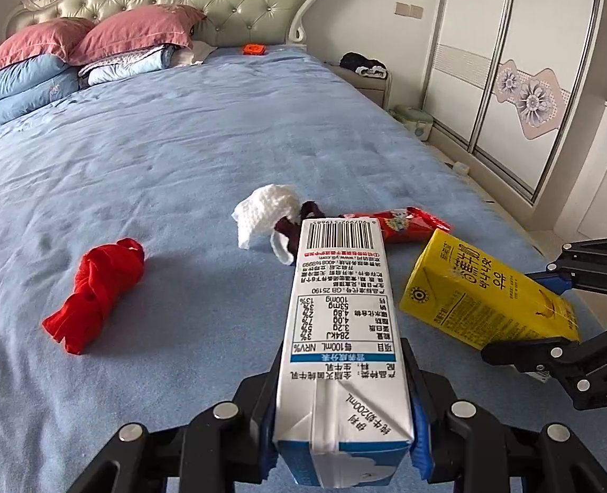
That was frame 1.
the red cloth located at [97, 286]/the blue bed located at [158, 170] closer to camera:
The red cloth.
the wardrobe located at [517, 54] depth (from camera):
1141 mm.
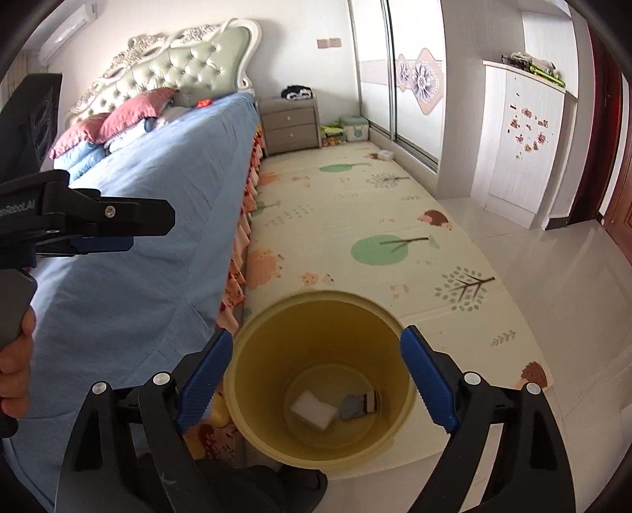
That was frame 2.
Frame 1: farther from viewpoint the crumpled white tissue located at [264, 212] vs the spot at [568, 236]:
The spot at [568, 236].
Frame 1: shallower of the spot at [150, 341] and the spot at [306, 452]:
The spot at [306, 452].
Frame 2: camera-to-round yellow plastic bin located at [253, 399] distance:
365 mm.
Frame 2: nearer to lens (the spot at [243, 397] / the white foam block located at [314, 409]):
The spot at [243, 397].
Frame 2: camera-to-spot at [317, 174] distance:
1328 mm.
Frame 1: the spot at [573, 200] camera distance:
1141 mm.
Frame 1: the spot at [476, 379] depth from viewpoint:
174 mm.
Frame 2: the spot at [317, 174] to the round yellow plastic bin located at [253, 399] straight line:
1229 mm.
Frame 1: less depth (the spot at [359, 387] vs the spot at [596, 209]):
The spot at [359, 387].
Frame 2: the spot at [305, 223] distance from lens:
1000 mm.
